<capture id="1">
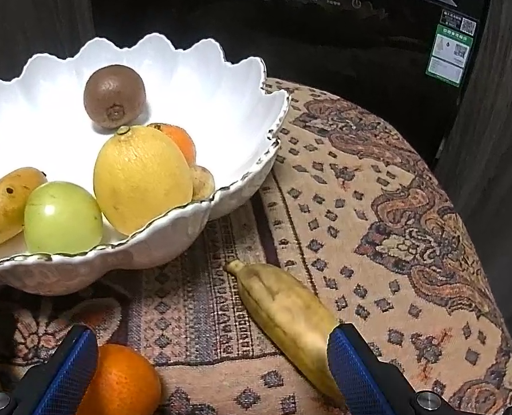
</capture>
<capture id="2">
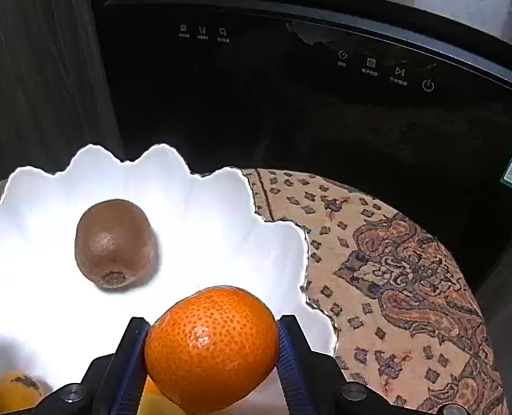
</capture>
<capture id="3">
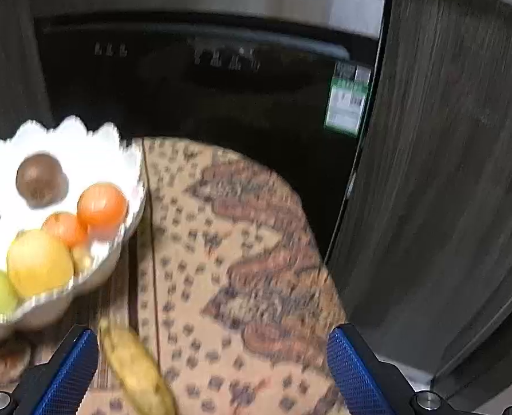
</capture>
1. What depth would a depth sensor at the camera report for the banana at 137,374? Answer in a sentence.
The depth is 20.0 cm.
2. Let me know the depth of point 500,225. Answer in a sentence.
The depth is 39.5 cm.
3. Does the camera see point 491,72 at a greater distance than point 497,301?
no
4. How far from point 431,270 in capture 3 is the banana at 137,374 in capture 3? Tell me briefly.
Best guess: 45.3 cm.
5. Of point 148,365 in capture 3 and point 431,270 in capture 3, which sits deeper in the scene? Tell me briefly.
Point 431,270 in capture 3, I'd say.
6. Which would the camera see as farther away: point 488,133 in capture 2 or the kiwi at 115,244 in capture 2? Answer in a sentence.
Point 488,133 in capture 2 is deeper.
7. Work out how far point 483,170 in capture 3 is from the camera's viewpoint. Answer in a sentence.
Point 483,170 in capture 3 sits about 37.0 cm away.
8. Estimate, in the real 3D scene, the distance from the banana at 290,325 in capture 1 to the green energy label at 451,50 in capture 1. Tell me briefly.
Just about 36.6 cm.
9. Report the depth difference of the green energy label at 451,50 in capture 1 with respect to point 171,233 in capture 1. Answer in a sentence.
The green energy label at 451,50 in capture 1 is farther by 19.3 cm.
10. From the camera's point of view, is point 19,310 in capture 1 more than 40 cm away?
no
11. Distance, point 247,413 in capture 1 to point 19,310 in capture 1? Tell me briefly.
~14.0 cm
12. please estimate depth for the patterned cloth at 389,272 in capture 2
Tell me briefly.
Approximately 26.1 cm.
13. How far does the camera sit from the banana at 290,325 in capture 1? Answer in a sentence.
Its depth is about 15.3 cm.
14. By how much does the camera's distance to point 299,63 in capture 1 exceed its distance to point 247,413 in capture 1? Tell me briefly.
29.9 cm more distance.
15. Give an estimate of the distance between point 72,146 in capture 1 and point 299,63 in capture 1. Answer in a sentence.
I get 30.7 cm.
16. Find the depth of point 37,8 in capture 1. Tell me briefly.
44.6 cm.
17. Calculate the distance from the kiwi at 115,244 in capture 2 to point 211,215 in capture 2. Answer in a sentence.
It's about 6.7 cm.
